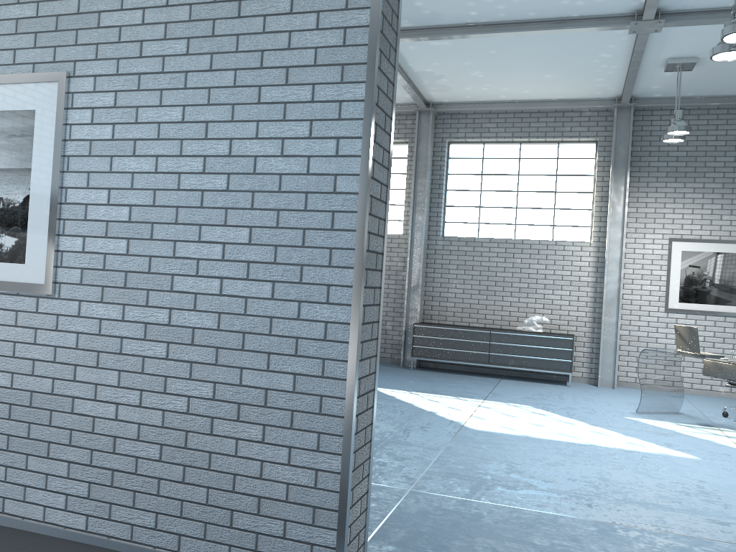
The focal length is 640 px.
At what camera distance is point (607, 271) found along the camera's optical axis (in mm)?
8811

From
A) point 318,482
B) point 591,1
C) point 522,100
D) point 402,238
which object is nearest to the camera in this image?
point 318,482

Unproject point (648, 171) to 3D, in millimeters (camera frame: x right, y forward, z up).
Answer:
(3914, 8888, 1458)

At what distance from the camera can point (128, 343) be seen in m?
2.76

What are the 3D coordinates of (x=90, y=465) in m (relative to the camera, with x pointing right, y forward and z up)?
(-1.22, 2.80, -0.83)

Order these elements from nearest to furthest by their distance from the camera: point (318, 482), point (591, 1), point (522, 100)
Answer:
point (318, 482), point (591, 1), point (522, 100)

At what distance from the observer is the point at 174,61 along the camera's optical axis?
272 centimetres

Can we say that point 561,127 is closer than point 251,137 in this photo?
No

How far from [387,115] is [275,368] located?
3.71ft

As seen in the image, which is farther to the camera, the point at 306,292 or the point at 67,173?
the point at 67,173

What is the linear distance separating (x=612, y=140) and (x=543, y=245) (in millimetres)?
1721

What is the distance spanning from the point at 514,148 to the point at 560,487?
21.4 ft

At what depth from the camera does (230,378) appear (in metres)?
2.60

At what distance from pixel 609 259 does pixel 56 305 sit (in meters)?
7.60

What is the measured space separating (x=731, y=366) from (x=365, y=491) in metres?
4.64

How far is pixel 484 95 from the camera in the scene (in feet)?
29.9

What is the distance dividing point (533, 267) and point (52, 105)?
296 inches

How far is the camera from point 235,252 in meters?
2.61

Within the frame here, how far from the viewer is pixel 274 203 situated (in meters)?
2.56

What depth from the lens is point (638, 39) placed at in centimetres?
649

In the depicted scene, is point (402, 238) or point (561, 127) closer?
point (561, 127)

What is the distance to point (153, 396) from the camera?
2.71 meters

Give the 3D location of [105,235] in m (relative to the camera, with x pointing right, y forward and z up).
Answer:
(-1.16, 2.81, 0.18)
